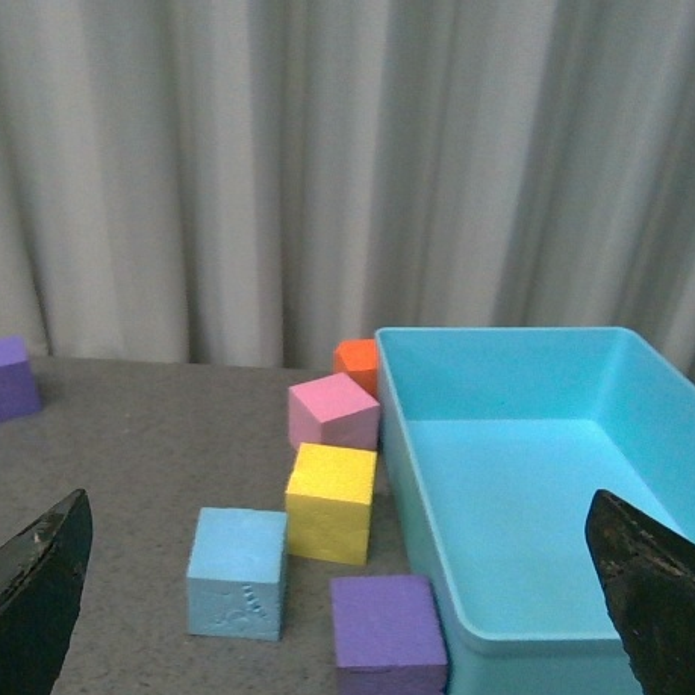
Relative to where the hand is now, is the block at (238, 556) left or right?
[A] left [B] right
[A] left
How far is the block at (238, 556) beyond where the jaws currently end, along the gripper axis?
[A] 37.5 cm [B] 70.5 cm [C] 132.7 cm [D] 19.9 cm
[D] 19.9 cm
